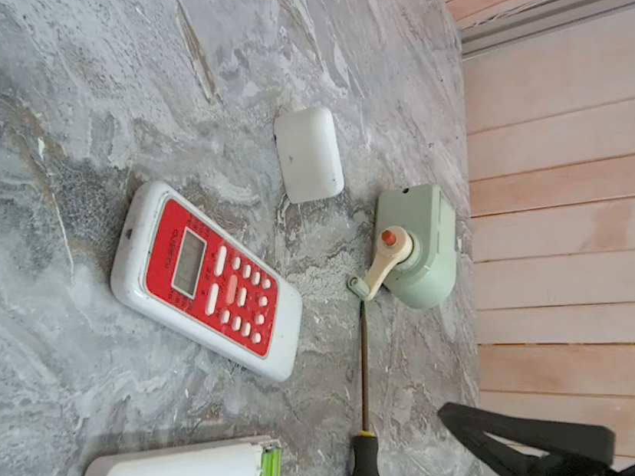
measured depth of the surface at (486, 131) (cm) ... 86
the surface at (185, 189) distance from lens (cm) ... 26
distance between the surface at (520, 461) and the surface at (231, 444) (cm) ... 16
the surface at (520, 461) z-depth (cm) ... 30
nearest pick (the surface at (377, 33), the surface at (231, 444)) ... surface at (231, 444)
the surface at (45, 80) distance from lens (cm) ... 19
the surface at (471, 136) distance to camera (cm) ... 87
